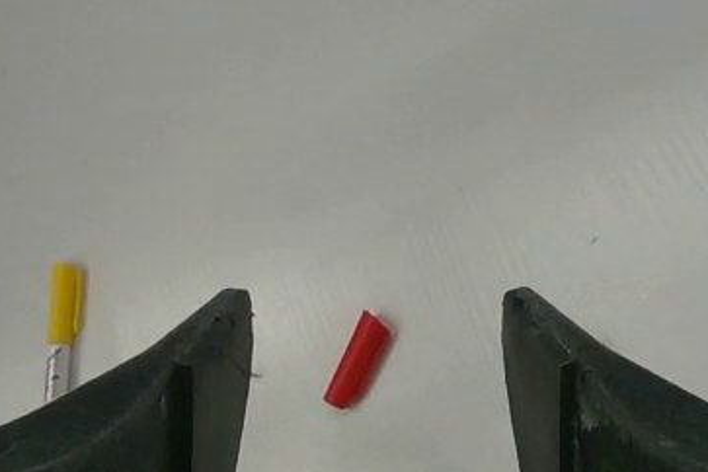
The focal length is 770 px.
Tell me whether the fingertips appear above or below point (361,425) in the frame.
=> above
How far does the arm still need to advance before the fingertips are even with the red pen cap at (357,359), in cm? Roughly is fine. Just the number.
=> 7
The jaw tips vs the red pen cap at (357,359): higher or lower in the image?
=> higher
